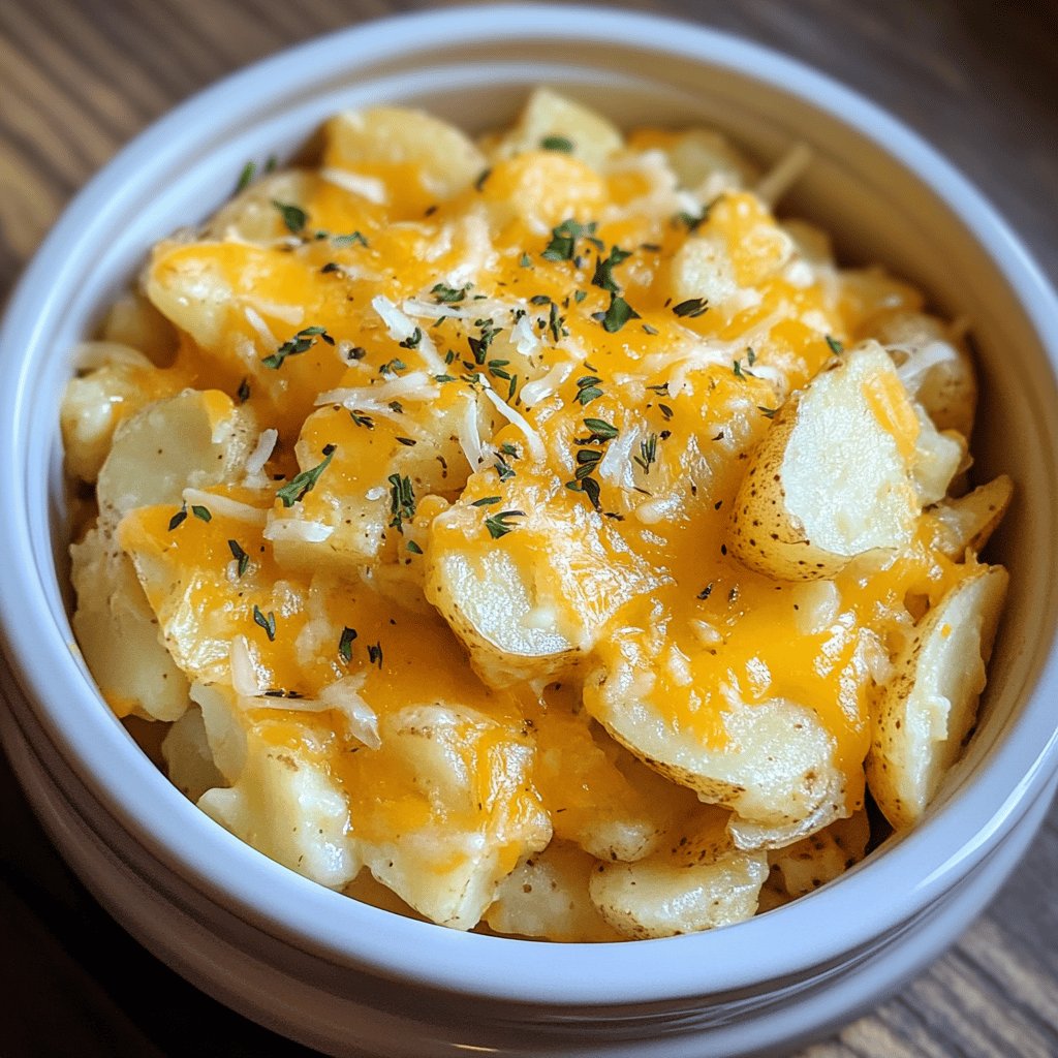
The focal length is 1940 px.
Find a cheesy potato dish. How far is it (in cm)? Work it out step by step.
Position in the image: (531, 527)
Opposite edges: (68, 394), (988, 654)
Apparent size = √((988 - 68)² + (654 - 394)²) = 956 px
True size ≈ 14.6 cm
Depth = focal length · true size / apparent size = 1940 · 14.6 / 956 = 29.6 cm
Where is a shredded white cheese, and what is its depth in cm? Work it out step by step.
Position in the image: (225, 505)
Opposite edges: (181, 493), (267, 519)
Apparent size = √((267 - 181)² + (519 - 493)²) = 90 px
True size ≈ 1.4 cm
Depth = focal length · true size / apparent size = 1940 · 1.4 / 90 = 30.2 cm
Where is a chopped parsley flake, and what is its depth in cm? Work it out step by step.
Position in the image: (298, 345)
Opposite edges: (263, 364), (325, 331)
Apparent size = √((325 - 263)² + (364 - 331)²) = 70 px
True size ≈ 1.1 cm
Depth = focal length · true size / apparent size = 1940 · 1.1 / 70 = 30.5 cm
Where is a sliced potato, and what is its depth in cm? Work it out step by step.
Position in the image: (934, 697)
Opposite edges: (885, 816), (987, 566)
Apparent size = √((987 - 885)² + (816 - 566)²) = 270 px
True size ≈ 4.1 cm
Depth = focal length · true size / apparent size = 1940 · 4.1 / 270 = 29.5 cm
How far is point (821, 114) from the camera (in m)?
0.360
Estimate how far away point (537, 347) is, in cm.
30.4
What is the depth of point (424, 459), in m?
0.296
